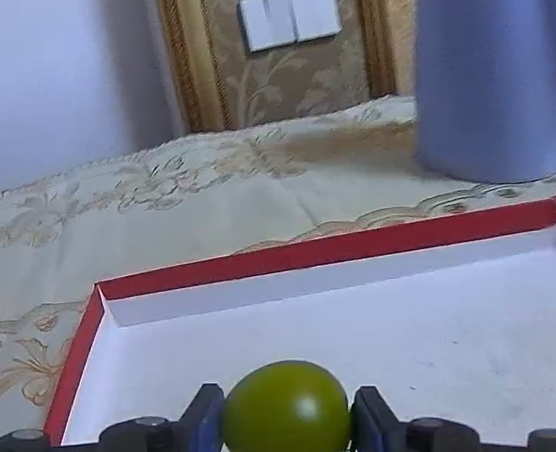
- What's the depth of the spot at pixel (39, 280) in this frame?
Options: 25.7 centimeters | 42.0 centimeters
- 42.0 centimeters
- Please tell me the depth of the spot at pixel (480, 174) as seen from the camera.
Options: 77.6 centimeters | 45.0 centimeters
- 45.0 centimeters
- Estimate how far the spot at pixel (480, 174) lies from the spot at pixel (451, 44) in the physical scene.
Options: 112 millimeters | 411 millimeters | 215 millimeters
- 112 millimeters
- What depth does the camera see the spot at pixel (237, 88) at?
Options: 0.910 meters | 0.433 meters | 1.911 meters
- 0.910 meters
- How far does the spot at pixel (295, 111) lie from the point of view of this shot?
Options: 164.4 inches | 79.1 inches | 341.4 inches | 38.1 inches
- 38.1 inches
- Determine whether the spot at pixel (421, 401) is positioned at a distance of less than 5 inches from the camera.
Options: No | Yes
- No
